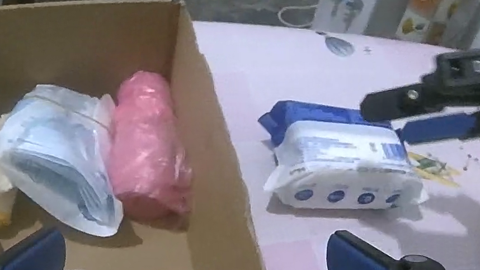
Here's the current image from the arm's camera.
**I'm curious, is the pink plastic-wrapped roll narrower than 90 millimeters?**
Yes

**Which horizontal direction does the pink plastic-wrapped roll take toward the blue-and-white tissue pack in this image, right or left?**
Right

